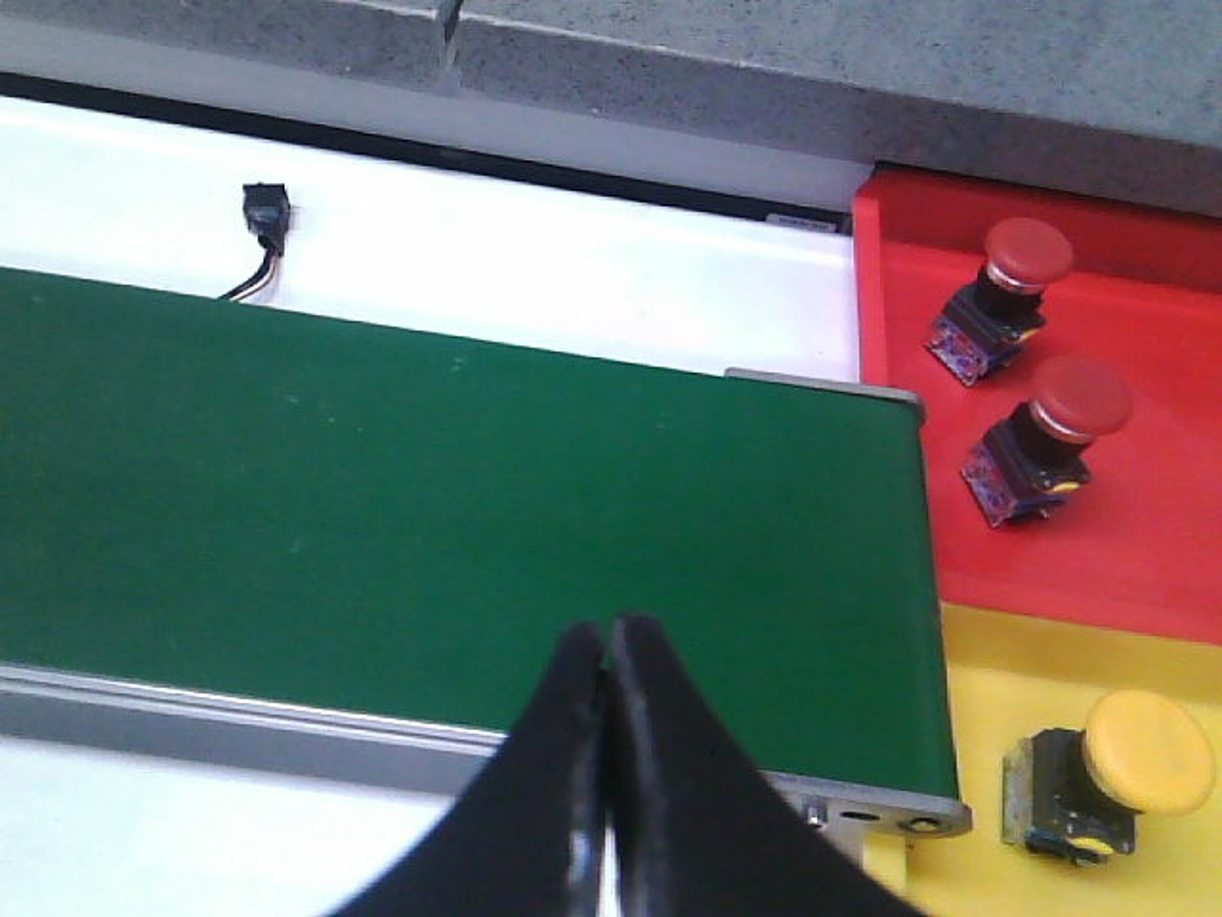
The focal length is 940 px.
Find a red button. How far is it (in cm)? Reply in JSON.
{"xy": [1028, 249], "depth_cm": 41.2}
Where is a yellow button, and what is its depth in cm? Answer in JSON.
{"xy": [1148, 755], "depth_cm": 28.3}
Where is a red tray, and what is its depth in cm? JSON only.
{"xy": [1127, 558], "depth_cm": 41.4}
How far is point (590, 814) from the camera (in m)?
0.075
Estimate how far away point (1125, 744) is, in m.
0.285
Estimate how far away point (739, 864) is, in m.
0.066
